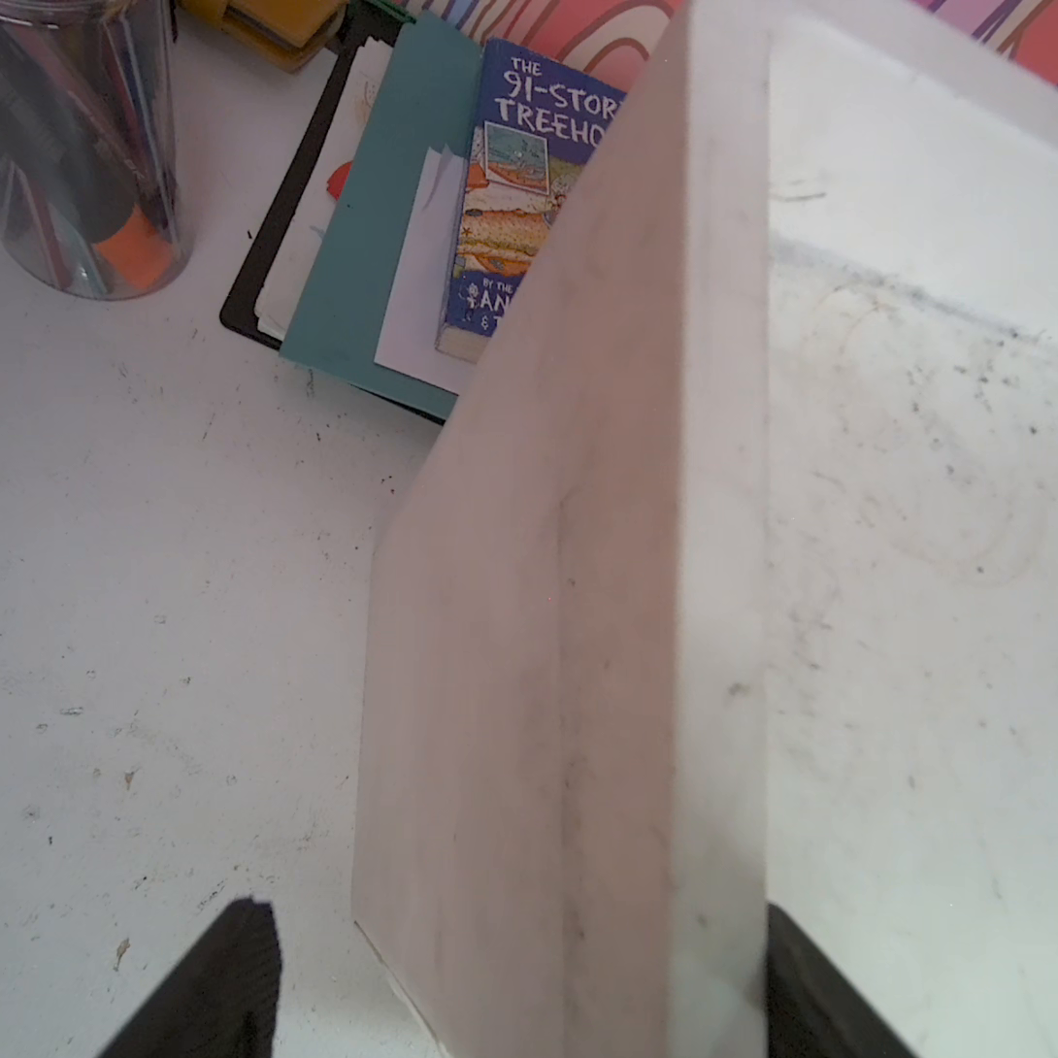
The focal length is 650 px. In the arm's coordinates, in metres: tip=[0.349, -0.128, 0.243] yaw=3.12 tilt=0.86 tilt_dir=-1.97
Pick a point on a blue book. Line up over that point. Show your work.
Blue book: pixel (543, 111)
Where the gripper would land: (324, 847)
Error right in the image ≈ 0.084 m
Error up in the image ≈ 0.384 m
Image right, in the arm's axes = (cos(yaw), sin(yaw)) = (cos(3.12), sin(3.12)) = (-1.000, 0.022)
Image up, in the arm's axes = (-sin(yaw), cos(yaw)) = (-0.022, -1.000)
Move = error right × image right + error up × image up = 0.084 × (-1.000, 0.022) + 0.384 × (-0.022, -1.000) = (-0.092, -0.382) m
Target = tip + move = (0.349, -0.128) + (-0.092, -0.382) = (0.257, -0.510) m
Distance to move = √((-0.092)² + (-0.382)²) = 0.393 m
Lined up to begin with (within 0.02 m)? 0.393 ≥ 0.02, so no
